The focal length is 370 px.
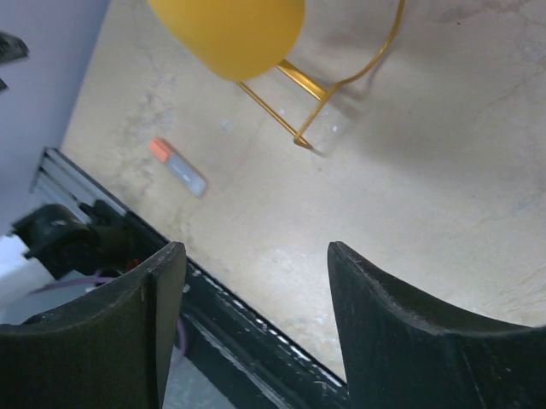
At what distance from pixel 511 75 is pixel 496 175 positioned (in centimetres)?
8.8

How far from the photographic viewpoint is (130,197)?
56.7cm

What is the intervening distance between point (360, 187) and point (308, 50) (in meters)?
0.172

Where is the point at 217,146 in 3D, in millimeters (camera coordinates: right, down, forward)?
(-73, -76, 485)

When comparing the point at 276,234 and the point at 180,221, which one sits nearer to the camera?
the point at 276,234

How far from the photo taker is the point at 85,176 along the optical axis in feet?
2.048

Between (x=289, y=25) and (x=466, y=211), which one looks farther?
(x=466, y=211)

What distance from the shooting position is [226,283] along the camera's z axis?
0.467 m

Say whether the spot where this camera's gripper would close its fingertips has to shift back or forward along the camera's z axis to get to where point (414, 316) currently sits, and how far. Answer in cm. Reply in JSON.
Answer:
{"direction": "back", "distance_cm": 7.4}

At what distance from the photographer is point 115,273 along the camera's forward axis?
0.531 m

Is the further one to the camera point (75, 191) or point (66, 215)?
point (75, 191)

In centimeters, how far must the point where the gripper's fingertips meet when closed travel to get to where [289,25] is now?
15.6

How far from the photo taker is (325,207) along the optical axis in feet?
1.338

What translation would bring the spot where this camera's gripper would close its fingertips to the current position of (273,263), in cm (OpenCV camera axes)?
(0.7, 5.2, 28.6)

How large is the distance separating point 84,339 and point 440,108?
1.211ft

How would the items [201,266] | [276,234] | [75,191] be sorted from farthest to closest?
[75,191]
[201,266]
[276,234]

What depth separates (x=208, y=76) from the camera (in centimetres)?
50.1

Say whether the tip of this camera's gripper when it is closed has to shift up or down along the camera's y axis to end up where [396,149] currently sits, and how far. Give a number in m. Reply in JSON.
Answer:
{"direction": "up", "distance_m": 0.072}

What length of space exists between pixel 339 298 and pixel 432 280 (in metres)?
0.260

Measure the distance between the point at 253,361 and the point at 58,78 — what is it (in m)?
0.581

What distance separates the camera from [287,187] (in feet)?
1.419

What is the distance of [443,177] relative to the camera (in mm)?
351

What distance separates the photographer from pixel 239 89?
474 millimetres

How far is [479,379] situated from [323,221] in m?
0.355

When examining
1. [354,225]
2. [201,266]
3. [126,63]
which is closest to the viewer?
[354,225]

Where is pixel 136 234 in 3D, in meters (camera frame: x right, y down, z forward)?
(-0.204, 0.045, 0.542)

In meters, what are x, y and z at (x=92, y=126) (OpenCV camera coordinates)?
(-0.310, -0.134, 0.624)
